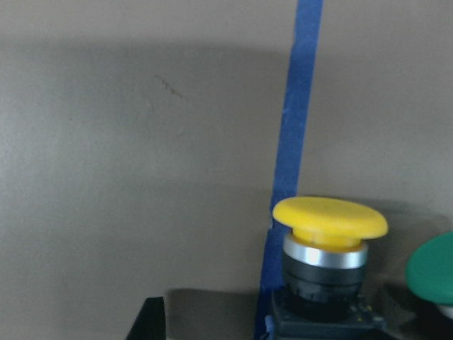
How far must the arm move sideways so the gripper is aligned with the yellow button at (x=324, y=223)? Use mm. Answer: right: 19 mm
In the robot's wrist image, does the tool tip move up or down to aim at the yellow button at (x=324, y=223)? Answer: up
